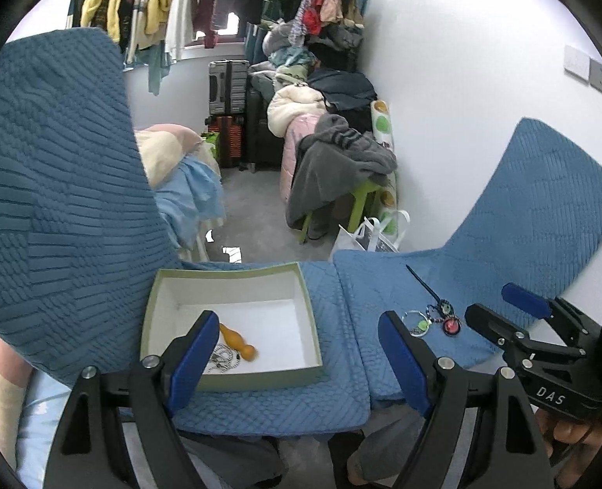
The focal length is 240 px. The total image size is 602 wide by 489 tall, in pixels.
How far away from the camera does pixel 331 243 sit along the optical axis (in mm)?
1223

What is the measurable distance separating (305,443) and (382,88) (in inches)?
63.42

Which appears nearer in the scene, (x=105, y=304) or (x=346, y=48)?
(x=105, y=304)

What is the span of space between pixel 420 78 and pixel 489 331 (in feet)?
3.496

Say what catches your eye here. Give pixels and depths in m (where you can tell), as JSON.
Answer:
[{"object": "grey garment", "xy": [340, 168], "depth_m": 0.834}, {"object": "silver chain", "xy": [223, 361]}, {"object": "pale green box", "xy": [305, 305], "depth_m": 0.350}, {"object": "bed", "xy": [184, 176], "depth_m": 0.577}, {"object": "white bag", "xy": [373, 234], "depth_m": 0.707}, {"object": "red round pendant", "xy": [452, 327], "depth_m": 0.437}]

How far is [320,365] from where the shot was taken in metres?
0.265

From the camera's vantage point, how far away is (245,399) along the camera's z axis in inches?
12.16

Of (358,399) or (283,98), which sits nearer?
(358,399)

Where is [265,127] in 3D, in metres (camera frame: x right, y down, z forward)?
(-0.231, -0.764, 1.429)

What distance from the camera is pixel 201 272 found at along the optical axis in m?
0.359

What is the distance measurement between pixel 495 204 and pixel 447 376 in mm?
606

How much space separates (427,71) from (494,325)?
103.5 cm

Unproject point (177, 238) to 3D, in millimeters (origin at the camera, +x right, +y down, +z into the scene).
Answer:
(-301, -15, 530)

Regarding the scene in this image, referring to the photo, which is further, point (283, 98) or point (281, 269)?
point (283, 98)

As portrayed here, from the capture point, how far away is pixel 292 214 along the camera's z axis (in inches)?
43.88

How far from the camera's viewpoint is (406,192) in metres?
0.979

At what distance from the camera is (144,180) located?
1.082 feet

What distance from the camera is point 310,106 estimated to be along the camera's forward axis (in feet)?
3.514
